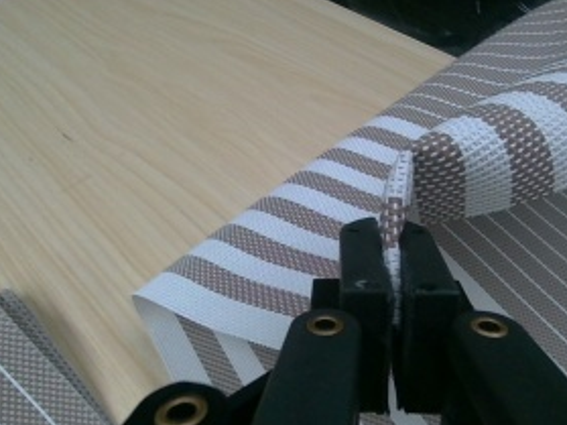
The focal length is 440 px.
What's farther from the viewpoint: the surface at (175, 253) or the surface at (362, 96)? Answer: the surface at (362, 96)
Determine the distance from the surface at (362, 96) to the surface at (275, 273). (Unit: cm) Answer: roughly 19.3 cm
From the camera, how far is the surface at (381, 265) (cm)? Answer: roughly 8.5 cm
Distance from the surface at (175, 253) to the surface at (124, 51) (cm)? Answer: roughly 20.9 cm
How far does the camera sit from the surface at (124, 51) (cm)? Answer: roughly 37.7 cm
